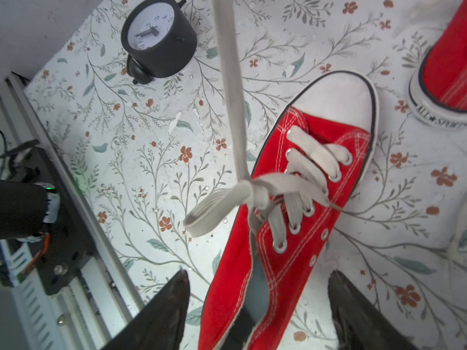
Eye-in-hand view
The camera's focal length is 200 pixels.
If the shoe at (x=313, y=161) were pushed directly away from the centre of the photo, which way would it move in the image, right or left?
1: right 2: left
1
Of left or right, which half of the picture contains the shoe?
1: left 2: right
2
